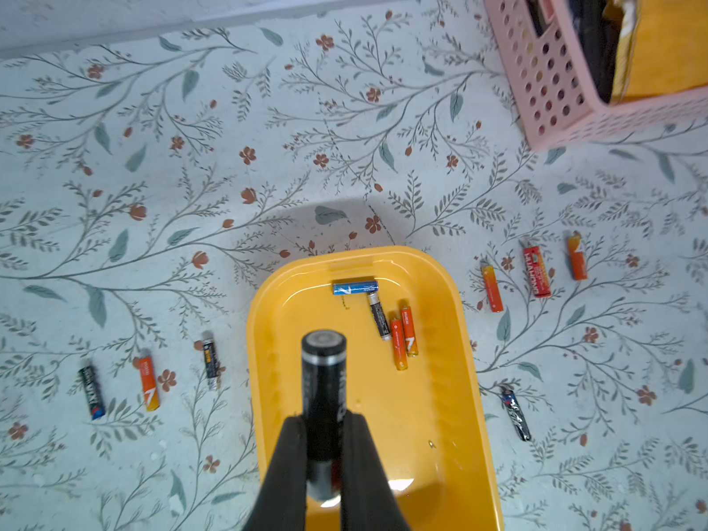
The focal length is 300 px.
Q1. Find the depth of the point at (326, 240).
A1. 291 mm

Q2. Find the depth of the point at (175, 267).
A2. 268 mm

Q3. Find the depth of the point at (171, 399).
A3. 255 mm

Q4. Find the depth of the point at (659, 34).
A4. 255 mm

